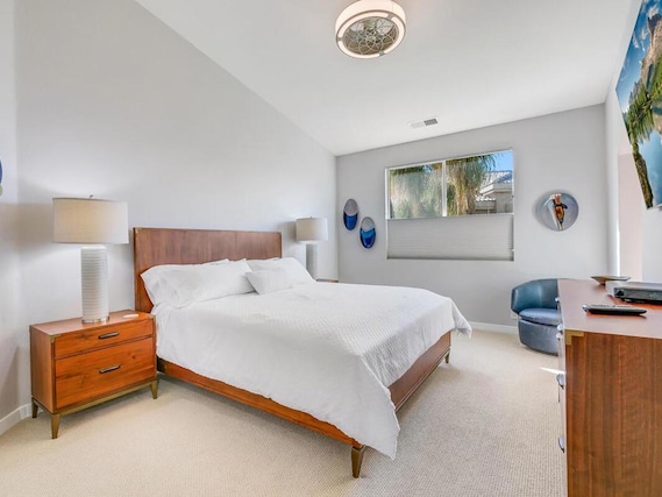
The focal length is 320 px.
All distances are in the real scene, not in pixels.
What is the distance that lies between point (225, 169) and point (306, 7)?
177 centimetres

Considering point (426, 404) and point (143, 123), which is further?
point (143, 123)

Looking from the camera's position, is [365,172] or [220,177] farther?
[365,172]

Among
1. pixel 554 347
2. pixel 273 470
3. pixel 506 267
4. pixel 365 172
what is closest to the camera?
pixel 273 470

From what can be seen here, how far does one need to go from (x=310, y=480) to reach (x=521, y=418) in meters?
1.52

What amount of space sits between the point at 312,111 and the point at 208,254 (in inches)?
90.4

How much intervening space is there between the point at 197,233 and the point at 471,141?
369 cm

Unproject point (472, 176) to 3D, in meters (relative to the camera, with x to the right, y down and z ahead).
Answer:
(1.95, -0.99, 4.38)

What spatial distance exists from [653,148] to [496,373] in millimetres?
2127

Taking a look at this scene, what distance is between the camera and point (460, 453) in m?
1.83

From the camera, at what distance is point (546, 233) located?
3.90 meters

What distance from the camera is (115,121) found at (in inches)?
103

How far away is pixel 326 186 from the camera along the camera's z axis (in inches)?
208

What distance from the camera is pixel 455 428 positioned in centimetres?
208

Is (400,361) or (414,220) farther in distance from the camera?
(414,220)

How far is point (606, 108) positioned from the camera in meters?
3.47

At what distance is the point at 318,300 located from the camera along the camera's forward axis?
2.65 meters

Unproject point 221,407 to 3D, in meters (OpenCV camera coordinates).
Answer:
(-0.80, 1.17, 2.32)

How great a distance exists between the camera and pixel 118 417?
218cm

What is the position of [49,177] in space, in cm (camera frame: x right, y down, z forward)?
(-201, -51, 225)

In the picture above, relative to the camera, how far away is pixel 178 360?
2425 millimetres

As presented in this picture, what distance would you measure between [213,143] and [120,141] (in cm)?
95

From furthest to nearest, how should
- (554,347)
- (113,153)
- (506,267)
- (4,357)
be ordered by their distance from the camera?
(506,267) > (554,347) > (113,153) > (4,357)
